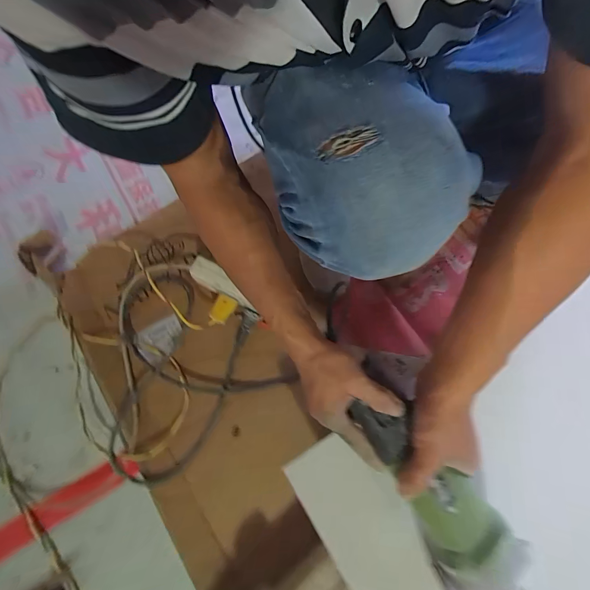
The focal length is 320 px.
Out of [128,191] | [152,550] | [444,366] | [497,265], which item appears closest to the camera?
[497,265]

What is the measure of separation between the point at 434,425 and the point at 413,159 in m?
0.228

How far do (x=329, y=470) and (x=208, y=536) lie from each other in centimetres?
22.1

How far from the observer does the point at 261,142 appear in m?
0.471

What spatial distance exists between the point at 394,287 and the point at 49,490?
62.0cm

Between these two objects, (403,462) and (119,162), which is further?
(119,162)

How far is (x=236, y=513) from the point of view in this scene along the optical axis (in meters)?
0.477

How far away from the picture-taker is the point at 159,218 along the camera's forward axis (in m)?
0.596

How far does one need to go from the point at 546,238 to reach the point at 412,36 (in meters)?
0.166

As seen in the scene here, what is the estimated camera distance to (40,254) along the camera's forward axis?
1.689 feet

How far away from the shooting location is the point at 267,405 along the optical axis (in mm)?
551

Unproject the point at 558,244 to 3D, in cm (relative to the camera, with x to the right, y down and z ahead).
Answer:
(18.6, -3.5, 22.4)

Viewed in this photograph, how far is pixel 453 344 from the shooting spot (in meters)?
0.287

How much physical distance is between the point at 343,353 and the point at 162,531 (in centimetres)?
39.2

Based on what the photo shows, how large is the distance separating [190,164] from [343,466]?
1.232 ft

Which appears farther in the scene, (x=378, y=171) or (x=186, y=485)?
(x=186, y=485)

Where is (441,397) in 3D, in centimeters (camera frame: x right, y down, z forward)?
(13.2, 9.2, 28.4)

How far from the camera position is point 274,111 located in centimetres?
26.0

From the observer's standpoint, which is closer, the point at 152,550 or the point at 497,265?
the point at 497,265

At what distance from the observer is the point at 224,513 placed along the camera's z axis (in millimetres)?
469

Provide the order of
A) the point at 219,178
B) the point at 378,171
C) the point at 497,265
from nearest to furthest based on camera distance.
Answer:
1. the point at 378,171
2. the point at 497,265
3. the point at 219,178

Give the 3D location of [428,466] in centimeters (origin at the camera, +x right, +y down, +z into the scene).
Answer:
(11.9, 15.3, 28.2)

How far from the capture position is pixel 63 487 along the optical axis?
18.88 inches
